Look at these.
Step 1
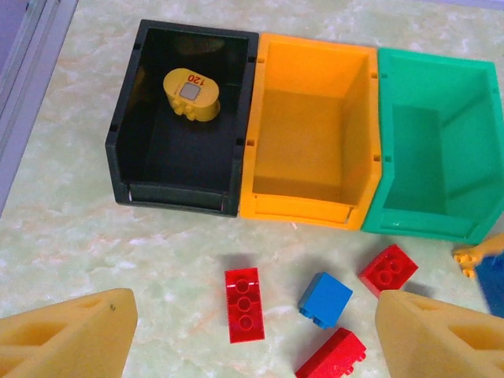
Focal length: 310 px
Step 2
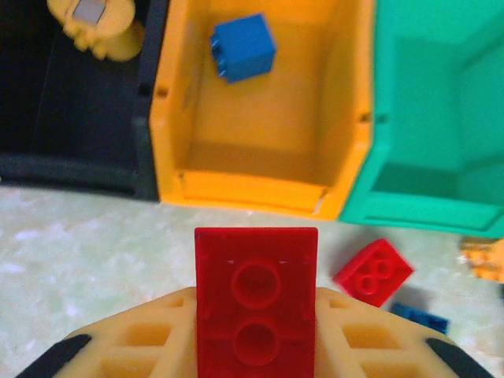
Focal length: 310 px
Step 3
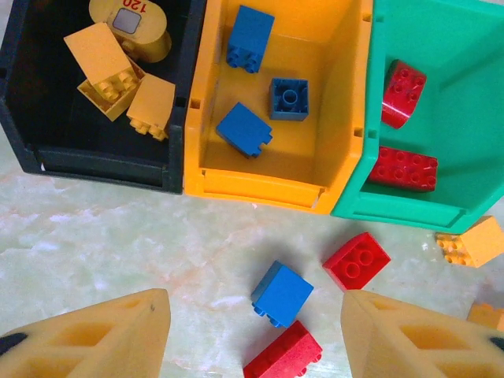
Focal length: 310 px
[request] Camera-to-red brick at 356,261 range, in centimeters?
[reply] It's 27 cm away.
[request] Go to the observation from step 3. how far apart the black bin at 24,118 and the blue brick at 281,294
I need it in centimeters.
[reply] Best guess: 22 cm.
